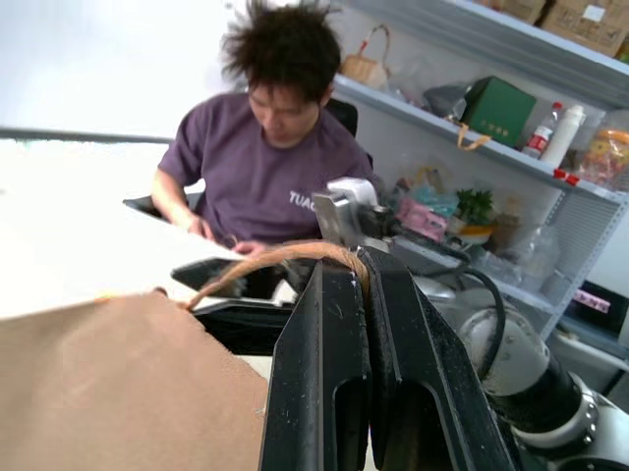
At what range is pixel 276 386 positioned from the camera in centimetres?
6.0

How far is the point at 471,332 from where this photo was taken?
0.28 m

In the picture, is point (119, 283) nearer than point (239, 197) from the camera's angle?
Yes

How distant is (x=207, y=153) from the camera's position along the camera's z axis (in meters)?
0.94

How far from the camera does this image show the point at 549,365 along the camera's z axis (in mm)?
292

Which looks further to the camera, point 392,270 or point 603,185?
point 603,185

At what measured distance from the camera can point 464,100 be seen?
4.586ft

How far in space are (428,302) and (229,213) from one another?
922 mm

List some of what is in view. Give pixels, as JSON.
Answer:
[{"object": "tan cord handle", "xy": [285, 252]}]

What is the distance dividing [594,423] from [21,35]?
116.5 cm

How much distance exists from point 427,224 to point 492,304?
1256mm

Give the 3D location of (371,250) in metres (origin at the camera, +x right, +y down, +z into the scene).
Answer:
(0.012, 0.004, 0.088)

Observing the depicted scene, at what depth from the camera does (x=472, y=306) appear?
0.29 metres

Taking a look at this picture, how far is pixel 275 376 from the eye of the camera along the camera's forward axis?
2.43 inches

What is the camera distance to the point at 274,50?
0.77 metres

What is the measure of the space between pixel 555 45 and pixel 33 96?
1.46m

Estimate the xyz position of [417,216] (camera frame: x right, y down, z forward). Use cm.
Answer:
(38.8, -7.2, 150.3)

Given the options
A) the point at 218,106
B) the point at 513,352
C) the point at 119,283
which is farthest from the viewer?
the point at 218,106
